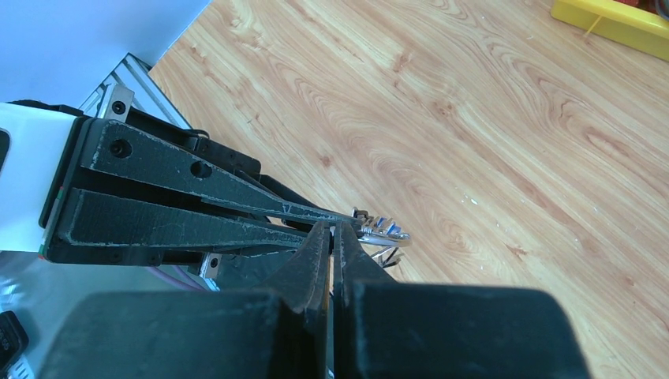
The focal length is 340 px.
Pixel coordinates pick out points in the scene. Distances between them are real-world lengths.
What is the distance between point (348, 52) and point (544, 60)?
252 millimetres

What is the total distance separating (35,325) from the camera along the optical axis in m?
0.560

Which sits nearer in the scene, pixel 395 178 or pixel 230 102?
pixel 395 178

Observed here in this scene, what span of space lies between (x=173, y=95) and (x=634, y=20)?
60.8 centimetres

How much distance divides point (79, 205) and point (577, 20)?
51.1 cm

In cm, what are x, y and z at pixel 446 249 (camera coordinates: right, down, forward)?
(14.1, 7.6, 41.5)

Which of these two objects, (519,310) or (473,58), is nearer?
(519,310)

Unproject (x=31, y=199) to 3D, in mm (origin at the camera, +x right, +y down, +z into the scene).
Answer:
(-119, 5, 133)

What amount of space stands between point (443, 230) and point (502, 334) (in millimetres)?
409

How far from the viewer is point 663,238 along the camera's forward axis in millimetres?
360

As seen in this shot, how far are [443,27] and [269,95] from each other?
0.860 ft

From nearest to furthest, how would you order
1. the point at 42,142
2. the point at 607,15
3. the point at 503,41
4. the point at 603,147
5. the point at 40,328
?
the point at 42,142, the point at 607,15, the point at 603,147, the point at 503,41, the point at 40,328

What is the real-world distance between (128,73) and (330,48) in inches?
14.29

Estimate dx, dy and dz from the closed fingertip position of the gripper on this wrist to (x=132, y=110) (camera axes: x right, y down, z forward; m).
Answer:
(-0.088, -0.054, 0.009)

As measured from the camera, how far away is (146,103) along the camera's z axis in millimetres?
566

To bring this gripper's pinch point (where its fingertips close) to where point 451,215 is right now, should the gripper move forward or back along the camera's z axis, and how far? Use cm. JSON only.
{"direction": "forward", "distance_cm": 26.9}

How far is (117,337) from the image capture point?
3.1 centimetres

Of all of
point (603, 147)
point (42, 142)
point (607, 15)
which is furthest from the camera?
point (603, 147)

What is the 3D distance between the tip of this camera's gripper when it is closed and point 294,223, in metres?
0.021

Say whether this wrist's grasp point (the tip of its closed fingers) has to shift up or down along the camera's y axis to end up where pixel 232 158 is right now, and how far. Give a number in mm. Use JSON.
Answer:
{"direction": "up", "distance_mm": 35}

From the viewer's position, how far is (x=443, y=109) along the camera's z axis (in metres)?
0.439

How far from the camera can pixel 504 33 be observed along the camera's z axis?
43.1 cm

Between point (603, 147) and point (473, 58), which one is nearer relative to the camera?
point (603, 147)

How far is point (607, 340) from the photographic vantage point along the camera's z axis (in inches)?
14.17

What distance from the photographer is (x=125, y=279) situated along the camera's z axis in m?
0.529

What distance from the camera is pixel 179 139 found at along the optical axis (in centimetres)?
18.3

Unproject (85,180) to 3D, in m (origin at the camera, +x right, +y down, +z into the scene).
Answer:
(-0.099, -0.003, 0.135)
